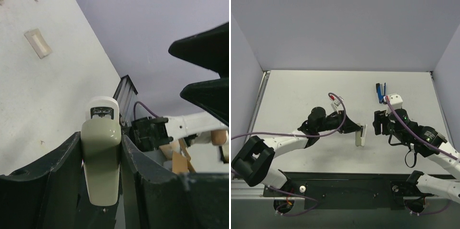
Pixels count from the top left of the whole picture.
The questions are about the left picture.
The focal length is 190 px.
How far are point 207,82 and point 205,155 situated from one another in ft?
8.531

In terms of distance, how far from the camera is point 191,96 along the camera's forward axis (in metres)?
0.157

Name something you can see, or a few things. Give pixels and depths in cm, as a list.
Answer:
- stapler (101, 157): 13.3 cm

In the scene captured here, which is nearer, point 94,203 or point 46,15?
point 94,203

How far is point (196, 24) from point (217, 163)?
7.394 ft

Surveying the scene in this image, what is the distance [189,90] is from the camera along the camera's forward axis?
0.504 ft

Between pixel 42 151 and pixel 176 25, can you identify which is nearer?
pixel 42 151

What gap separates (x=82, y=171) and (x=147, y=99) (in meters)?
0.470

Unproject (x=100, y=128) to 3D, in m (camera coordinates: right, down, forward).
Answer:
(-0.009, 0.009, 0.125)

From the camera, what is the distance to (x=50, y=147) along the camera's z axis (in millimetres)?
336

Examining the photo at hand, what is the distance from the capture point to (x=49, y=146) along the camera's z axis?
33.6 cm

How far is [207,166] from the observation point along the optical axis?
238.4 cm

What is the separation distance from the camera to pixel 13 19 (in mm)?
337

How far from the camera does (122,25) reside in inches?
24.18

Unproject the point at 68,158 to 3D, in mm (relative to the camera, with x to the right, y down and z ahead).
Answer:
(-24, 23, 96)

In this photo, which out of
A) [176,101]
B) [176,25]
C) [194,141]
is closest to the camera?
[176,25]

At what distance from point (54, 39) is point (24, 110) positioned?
199mm

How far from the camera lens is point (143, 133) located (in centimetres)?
44.5
